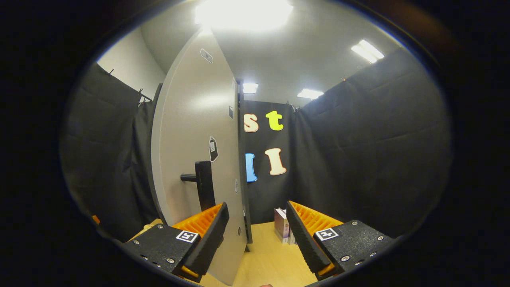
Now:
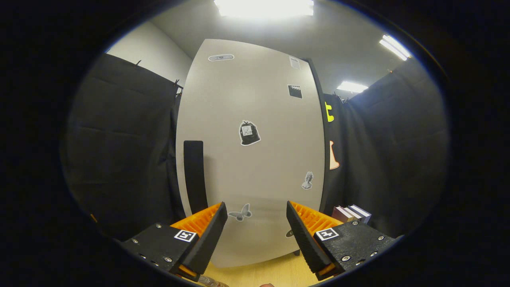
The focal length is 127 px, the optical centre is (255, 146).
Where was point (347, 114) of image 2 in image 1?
[297, 122]
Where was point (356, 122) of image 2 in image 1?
[305, 129]
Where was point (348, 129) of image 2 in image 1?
[297, 136]
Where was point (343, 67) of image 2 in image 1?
[305, 75]
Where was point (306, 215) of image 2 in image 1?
on the gripper
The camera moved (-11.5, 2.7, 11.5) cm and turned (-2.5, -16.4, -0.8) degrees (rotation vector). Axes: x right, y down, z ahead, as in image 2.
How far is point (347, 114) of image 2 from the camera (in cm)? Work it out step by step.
Match in image 1: (297, 122)
Lens distortion: too large to triangulate
Estimated depth ≈ 101.4 cm
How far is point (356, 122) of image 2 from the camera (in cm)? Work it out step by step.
Match in image 1: (305, 129)
Lens distortion: too large to triangulate
Estimated depth ≈ 88.5 cm
